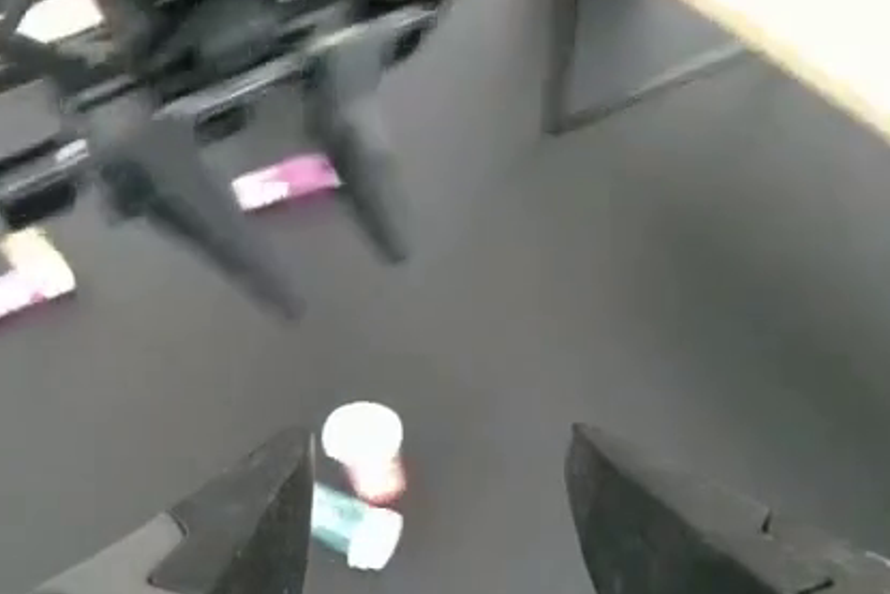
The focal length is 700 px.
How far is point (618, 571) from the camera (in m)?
0.087
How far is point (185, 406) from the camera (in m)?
0.389
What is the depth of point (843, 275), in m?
0.383
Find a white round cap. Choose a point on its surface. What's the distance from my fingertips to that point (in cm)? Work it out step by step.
Where the fingertips would meet: at (439, 450), depth ~ 10.9 cm
White round cap: at (361, 432), depth ~ 30.0 cm
Ahead = object depth - fingertip depth = 30.0 - 10.9 = 19.1 cm
Right of the fingertips ~ -1.5 cm
Down from the fingertips ~ 2.5 cm
Distance = sqrt(ahead**2 + right**2 + down**2) = sqrt(19.1**2 + (-1.5)**2 + 2.5**2) = 19.3 cm
